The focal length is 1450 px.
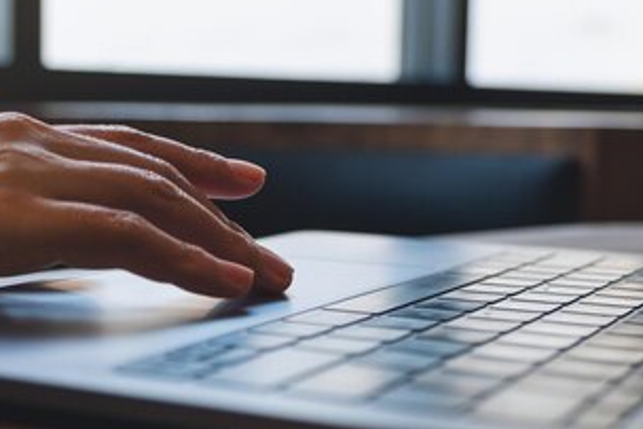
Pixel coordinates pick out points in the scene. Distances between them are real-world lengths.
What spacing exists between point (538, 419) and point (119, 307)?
0.90ft

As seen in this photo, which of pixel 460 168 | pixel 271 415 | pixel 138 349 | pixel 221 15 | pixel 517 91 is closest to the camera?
pixel 271 415

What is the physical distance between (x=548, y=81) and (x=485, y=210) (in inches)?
79.0

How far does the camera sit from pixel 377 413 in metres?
0.47

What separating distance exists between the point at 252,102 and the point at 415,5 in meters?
0.65

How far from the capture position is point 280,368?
0.53 m

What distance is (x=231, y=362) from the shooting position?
0.54 m

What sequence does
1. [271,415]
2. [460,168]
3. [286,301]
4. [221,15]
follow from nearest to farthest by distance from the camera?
[271,415], [286,301], [460,168], [221,15]

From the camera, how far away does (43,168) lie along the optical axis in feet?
2.39

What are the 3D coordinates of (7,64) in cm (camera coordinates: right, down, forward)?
(-52, -25, 241)

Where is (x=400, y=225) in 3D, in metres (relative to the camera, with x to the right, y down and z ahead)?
(0.11, 0.01, 1.96)

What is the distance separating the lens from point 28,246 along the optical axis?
2.28ft

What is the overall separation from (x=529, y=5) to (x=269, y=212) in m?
2.20

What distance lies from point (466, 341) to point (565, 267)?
0.31 metres

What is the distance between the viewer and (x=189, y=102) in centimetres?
282

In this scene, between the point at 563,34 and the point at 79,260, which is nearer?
the point at 79,260

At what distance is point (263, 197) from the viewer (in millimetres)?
1834

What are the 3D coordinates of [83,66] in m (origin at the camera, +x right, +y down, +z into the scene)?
(-0.42, -0.26, 2.55)

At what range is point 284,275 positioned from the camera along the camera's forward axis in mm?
731

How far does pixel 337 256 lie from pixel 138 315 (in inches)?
9.7

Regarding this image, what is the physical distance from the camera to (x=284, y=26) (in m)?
3.15

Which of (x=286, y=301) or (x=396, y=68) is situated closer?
(x=286, y=301)
